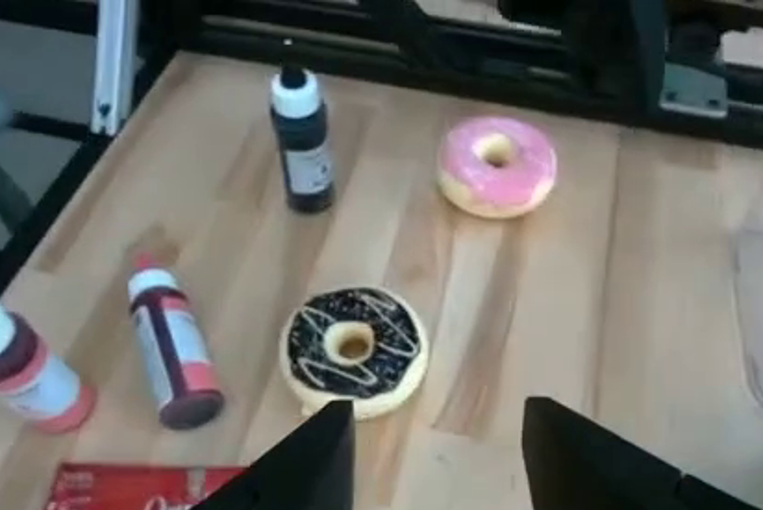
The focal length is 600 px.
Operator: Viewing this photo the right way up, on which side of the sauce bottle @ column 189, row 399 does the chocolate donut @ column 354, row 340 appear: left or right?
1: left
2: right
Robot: 2
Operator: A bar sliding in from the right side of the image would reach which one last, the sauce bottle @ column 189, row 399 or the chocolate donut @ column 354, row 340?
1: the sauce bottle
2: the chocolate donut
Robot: 1
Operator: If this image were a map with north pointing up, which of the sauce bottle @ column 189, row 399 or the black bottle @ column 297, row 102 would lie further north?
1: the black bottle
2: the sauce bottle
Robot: 1
